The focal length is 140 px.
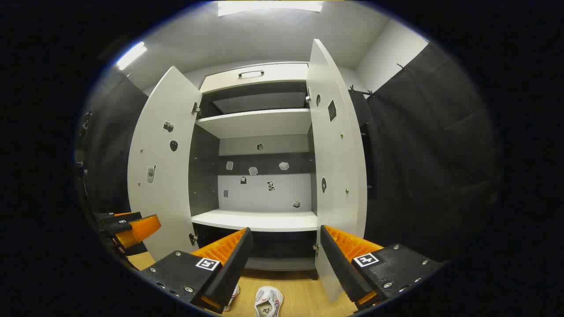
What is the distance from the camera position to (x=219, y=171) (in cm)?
73.5

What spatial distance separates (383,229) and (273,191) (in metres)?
0.823

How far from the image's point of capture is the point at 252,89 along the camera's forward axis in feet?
1.754

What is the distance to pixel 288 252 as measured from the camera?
51.0 cm

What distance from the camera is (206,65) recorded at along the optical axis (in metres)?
1.599

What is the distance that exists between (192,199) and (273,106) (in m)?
0.653

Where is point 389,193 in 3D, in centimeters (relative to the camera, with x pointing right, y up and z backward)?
(71.8, -23.6, -72.1)

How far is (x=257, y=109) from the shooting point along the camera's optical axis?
2.416ft

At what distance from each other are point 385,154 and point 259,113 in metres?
0.882

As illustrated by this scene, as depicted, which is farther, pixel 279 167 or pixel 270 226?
pixel 279 167

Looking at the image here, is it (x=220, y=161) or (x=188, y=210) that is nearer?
(x=188, y=210)

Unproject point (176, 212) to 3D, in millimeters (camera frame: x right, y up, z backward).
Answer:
(-360, -195, -348)

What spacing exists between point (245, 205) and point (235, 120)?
490mm

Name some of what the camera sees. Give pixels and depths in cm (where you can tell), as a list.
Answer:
- white cabinet (257, 220): 50.6 cm
- shoe (269, 302)

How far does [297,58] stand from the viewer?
63.94 inches

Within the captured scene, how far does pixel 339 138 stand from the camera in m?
0.219

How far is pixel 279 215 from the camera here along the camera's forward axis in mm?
596

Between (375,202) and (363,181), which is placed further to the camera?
(375,202)
